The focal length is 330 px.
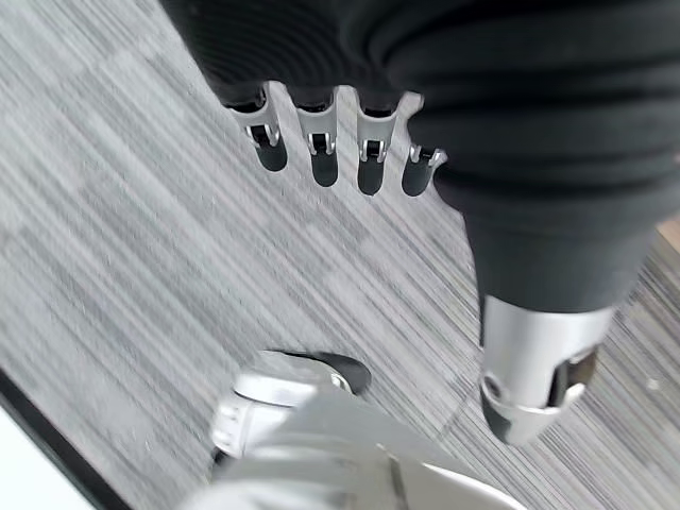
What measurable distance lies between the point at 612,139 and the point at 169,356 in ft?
2.091

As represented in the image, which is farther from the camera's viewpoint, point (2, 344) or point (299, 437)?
point (2, 344)

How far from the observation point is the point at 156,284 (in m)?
0.580

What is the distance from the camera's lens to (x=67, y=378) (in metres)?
0.537

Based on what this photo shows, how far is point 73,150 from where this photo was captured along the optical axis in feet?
1.961

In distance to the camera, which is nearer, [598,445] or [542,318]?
[542,318]

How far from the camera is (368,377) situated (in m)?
0.607

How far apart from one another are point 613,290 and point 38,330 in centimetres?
73.9

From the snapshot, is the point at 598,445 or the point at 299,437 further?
the point at 598,445

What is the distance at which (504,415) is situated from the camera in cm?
8.3

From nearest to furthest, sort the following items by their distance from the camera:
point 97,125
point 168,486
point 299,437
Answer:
point 299,437
point 168,486
point 97,125

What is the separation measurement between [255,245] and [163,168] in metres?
0.222

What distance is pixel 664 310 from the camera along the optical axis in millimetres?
769

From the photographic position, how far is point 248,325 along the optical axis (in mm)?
589

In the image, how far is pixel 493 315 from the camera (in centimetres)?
7.3

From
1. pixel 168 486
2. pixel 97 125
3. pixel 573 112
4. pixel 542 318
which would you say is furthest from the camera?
pixel 97 125

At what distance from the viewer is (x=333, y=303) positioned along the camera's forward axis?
0.619 m

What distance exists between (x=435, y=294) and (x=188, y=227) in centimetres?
48.1

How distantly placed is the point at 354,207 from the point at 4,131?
2.094 feet

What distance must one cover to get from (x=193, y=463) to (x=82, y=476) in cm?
15.2

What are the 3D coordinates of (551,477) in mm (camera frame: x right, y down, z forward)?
(386, 388, 637)

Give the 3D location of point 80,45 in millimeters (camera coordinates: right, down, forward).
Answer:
(-514, -438, 631)

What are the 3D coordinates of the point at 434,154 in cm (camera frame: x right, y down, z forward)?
(3.7, -5.1, 14.4)
